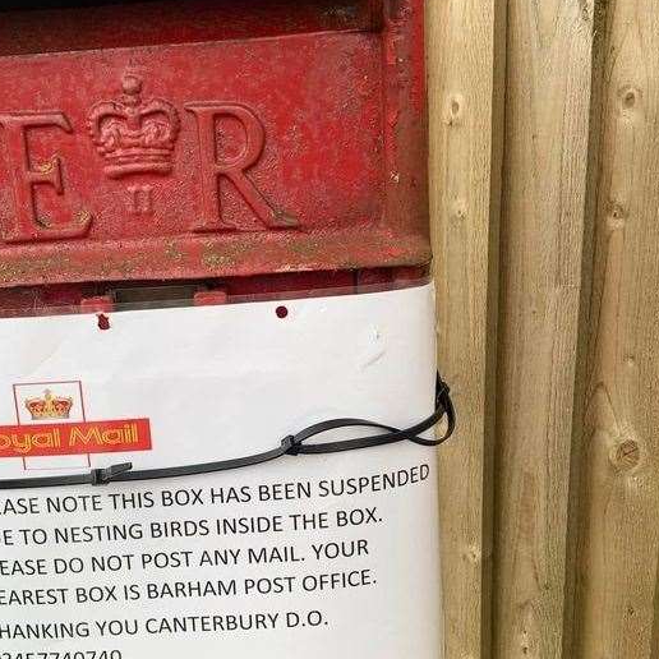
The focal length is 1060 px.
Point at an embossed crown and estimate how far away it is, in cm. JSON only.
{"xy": [134, 132], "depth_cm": 44.5}
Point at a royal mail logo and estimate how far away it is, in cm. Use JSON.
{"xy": [53, 438], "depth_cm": 46.9}
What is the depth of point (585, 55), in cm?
57.0
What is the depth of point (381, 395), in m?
0.467
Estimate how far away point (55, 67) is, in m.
0.444
